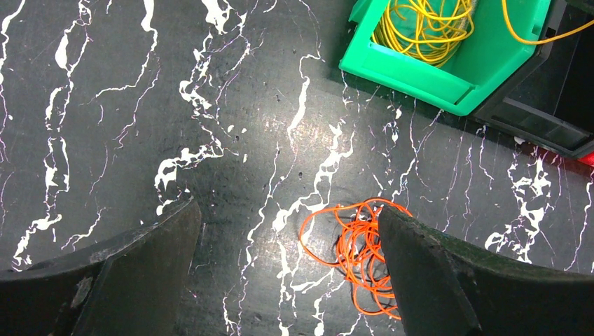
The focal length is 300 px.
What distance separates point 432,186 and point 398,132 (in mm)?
62

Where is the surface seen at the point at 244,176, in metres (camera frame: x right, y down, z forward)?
(-0.041, 0.005, 0.265)

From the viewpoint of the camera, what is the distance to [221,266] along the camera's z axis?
10.48 inches

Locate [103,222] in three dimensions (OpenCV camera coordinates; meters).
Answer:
(-0.158, 0.043, 0.251)

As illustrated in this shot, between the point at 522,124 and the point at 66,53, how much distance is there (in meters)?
0.39

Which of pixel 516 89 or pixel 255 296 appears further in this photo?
pixel 516 89

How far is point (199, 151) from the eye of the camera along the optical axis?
260mm

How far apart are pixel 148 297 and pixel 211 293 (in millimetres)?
185

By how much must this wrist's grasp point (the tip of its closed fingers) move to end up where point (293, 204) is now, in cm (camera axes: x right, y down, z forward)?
(0.4, 1.2, 12.3)

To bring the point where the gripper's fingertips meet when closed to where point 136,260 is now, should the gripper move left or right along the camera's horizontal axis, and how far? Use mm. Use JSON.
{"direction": "left", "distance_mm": 43}

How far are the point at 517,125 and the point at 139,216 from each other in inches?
13.11

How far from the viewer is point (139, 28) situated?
24.9cm

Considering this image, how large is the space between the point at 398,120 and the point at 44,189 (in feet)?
1.02

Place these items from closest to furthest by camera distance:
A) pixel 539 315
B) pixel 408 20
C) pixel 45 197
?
pixel 539 315, pixel 45 197, pixel 408 20

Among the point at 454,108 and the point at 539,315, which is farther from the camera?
the point at 454,108

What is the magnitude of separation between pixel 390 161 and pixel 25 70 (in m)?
0.32

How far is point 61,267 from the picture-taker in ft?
0.22

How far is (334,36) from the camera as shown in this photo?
10.67 inches

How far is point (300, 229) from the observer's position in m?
0.27

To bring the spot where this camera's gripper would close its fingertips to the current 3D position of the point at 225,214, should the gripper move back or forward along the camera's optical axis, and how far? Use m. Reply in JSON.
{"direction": "forward", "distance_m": 0.115}

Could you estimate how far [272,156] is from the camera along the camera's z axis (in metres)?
0.27

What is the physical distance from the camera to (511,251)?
0.999 feet

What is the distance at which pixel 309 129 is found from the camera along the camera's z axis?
0.891ft

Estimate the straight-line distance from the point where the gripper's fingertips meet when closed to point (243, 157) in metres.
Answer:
0.12

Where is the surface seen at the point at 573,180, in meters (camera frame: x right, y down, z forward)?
(0.293, 0.010, 0.311)

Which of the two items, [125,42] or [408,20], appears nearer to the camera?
[125,42]

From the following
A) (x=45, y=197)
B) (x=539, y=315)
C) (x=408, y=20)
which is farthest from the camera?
(x=408, y=20)
